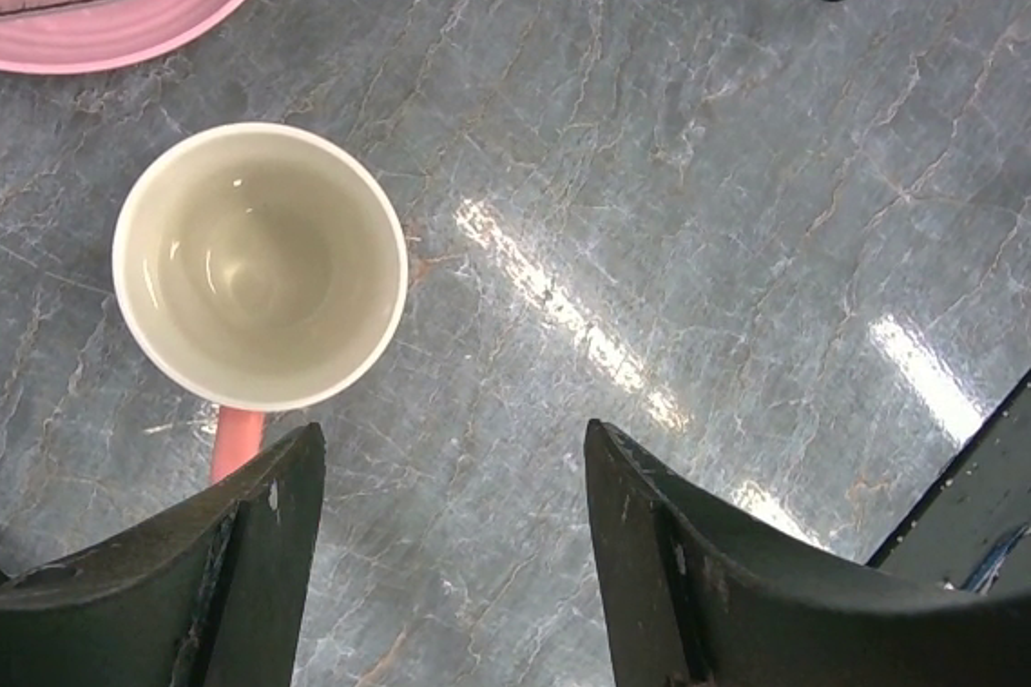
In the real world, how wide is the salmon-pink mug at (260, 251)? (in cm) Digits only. 8.0
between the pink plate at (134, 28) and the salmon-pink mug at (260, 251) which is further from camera salmon-pink mug
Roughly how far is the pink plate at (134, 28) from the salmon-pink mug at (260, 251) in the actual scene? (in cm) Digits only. 9.3
